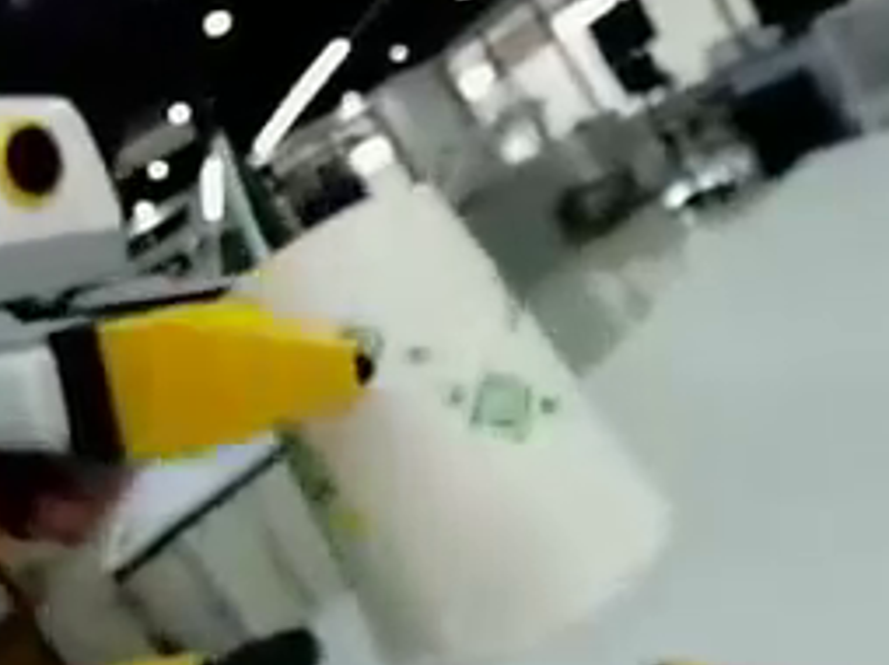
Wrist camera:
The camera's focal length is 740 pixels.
<question>how long is the white paper cup located at 481,498</question>
<answer>0.088 m</answer>
